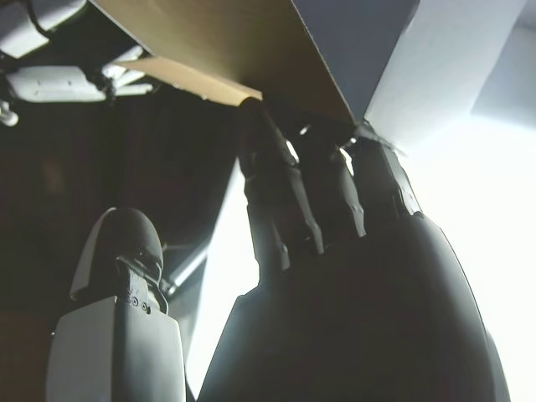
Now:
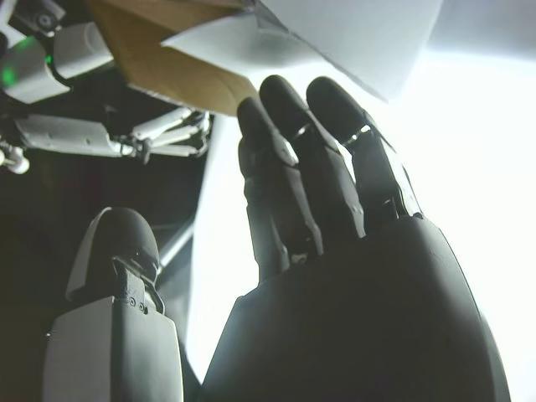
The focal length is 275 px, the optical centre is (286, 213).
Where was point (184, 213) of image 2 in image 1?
[199, 235]
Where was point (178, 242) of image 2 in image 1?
[192, 263]
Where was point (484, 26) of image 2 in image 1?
[501, 99]
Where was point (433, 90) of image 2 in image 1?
[452, 148]
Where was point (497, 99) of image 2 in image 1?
[510, 163]
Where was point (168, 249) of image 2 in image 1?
[182, 269]
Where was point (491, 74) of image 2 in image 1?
[505, 141]
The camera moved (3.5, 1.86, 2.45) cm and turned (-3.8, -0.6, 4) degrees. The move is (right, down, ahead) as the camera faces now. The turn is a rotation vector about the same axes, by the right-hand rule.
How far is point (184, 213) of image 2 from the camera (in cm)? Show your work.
Same point in image 1: (199, 235)
Lens distortion: small
Corrected for the turn = (199, 235) rotated by (3.8, 0.6, -4) degrees = (204, 223)
Disparity in x = 204 - 184 = 20 px
Pixels from centre = 204 - 286 = -82 px
Depth = (focal length * move right - pixels from centre * move ahead) / disparity = (275 * 3.5 - (-82) * 2.45) / 20 = (962.5 - (-200.9)) / 20 = 1163.4 / 20 = 58.2 cm
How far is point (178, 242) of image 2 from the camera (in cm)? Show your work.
Same point in image 1: (192, 263)
Lens distortion: small
Corrected for the turn = (192, 263) rotated by (3.8, 0.6, -4) degrees = (199, 250)
Disparity in x = 199 - 178 = 21 px
Pixels from centre = 199 - 286 = -87 px
Depth = (focal length * move right - pixels from centre * move ahead) / disparity = (275 * 3.5 - (-87) * 2.45) / 21 = (962.5 - (-213.15)) / 21 = 1175.65 / 21 = 56.0 cm
